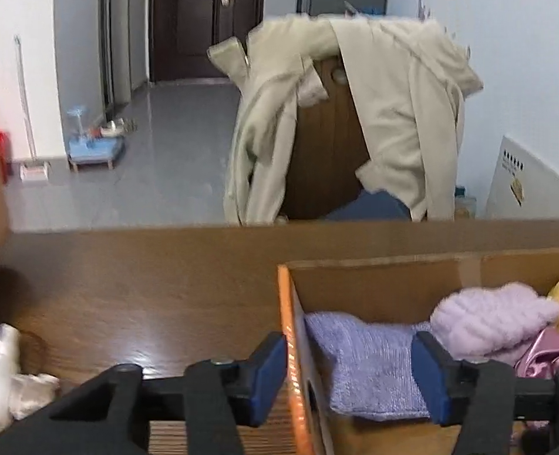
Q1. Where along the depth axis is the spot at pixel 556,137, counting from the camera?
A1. 1042 millimeters

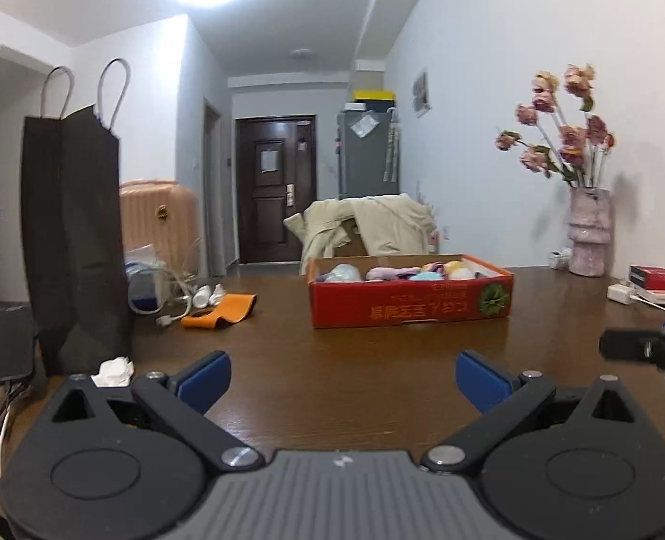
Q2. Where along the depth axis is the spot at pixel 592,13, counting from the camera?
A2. 610 millimeters

